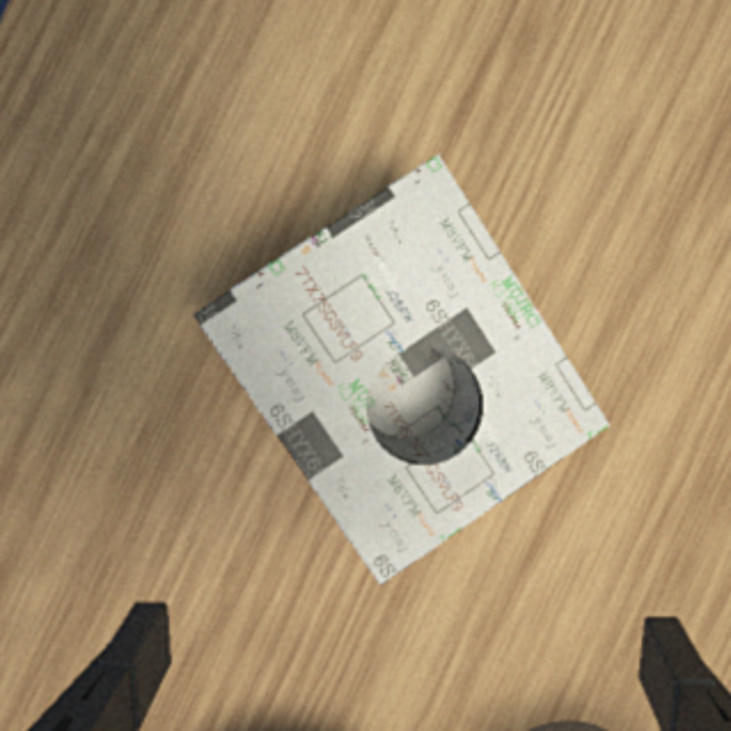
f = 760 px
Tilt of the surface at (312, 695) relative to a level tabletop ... 0 degrees
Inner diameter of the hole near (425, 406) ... 3.7 centimeters
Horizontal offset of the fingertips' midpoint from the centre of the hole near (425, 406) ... 3.2 centimeters
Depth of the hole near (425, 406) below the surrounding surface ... 4.9 centimeters
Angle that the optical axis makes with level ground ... 83 degrees
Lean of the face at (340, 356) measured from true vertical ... 90 degrees
